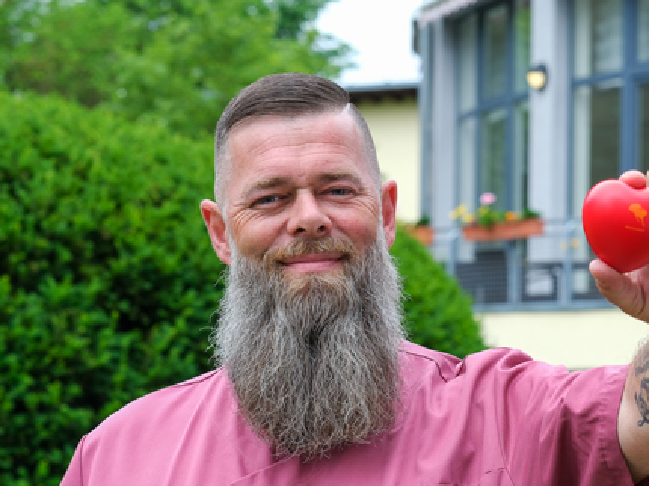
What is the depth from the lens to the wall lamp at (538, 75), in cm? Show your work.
Edge pixels: (540, 63), (540, 91)
Actual size across the line of sight ~ 37.0 cm
Size in pixels = 91 - 63 = 28 px
Focal length ~ 990 px
Depth = focal length * actual size / size in pixels = 990 * 37.0 / 28 = 1308.2 cm
